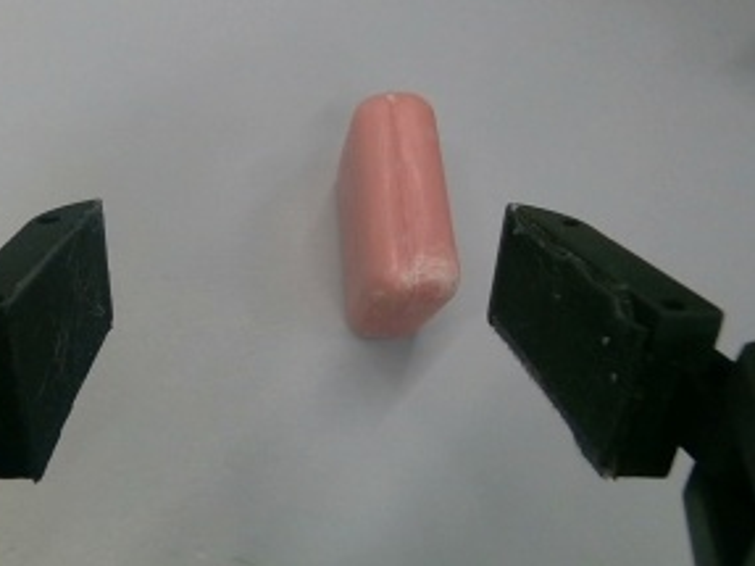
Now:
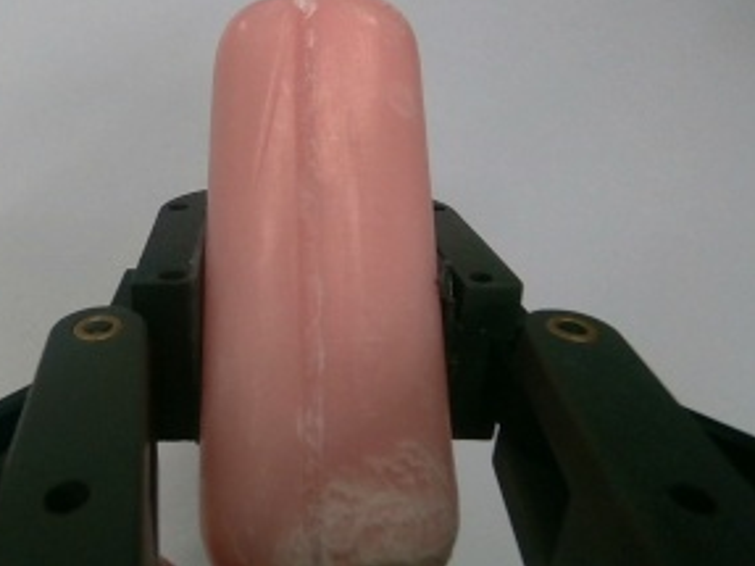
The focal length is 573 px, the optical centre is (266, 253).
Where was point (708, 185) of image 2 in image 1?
[680, 167]
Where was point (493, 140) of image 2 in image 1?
[489, 132]
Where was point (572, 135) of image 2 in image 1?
[558, 127]
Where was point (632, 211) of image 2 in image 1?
[611, 189]
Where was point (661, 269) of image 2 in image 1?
[635, 237]
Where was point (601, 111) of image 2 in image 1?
[584, 107]
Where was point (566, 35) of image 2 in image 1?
[555, 44]
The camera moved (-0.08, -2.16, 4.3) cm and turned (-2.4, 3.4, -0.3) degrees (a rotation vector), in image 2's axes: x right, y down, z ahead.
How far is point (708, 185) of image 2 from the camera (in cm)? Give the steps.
Match in image 1: (680, 167)
Lens distortion: small
With the camera's turn undone = (680, 167) rotated by (2.4, -3.4, 0.3) degrees = (633, 148)
Shift in x = 633 - 708 = -75 px
Pixels from centre = 633 - 266 = 367 px
Depth = (focal length · move right - pixels from centre · move ahead) / shift = (573 · (-0.08) - 367 · 4.3) / (-75) = (-45.84 - 1578.1) / (-75) = -1623.94 / (-75) = 21.7 cm
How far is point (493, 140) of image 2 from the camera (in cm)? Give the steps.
Match in image 1: (489, 132)
Lens distortion: small
With the camera's turn undone = (489, 132) rotated by (2.4, -3.4, 0.3) degrees = (453, 111)
Shift in x = 453 - 493 = -40 px
Pixels from centre = 453 - 266 = 187 px
Depth = (focal length · move right - pixels from centre · move ahead) / shift = (573 · (-0.08) - 187 · 4.3) / (-40) = (-45.84 - 804.1) / (-40) = -849.94 / (-40) = 21.2 cm
